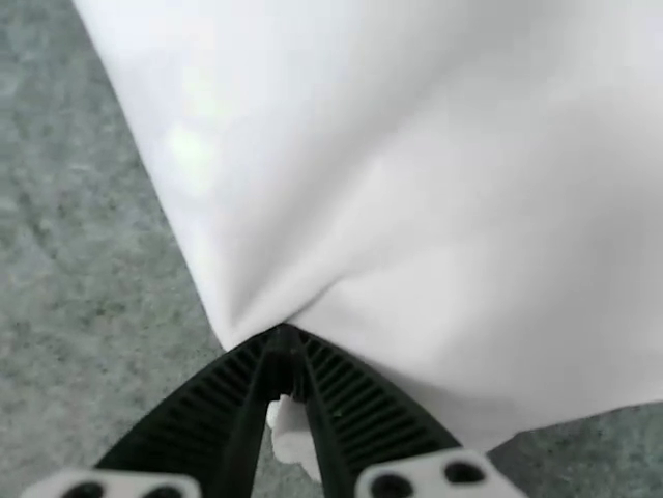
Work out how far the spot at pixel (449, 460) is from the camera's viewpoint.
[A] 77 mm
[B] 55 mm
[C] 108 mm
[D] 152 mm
[A]
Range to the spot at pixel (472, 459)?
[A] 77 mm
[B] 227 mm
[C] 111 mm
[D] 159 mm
[A]
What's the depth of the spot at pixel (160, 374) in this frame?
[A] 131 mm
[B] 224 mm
[A]
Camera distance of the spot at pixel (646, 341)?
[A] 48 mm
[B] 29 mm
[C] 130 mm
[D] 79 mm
[C]
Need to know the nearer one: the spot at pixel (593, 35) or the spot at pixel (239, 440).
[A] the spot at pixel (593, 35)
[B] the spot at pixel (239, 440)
[B]
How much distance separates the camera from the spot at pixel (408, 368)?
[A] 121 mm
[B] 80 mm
[A]
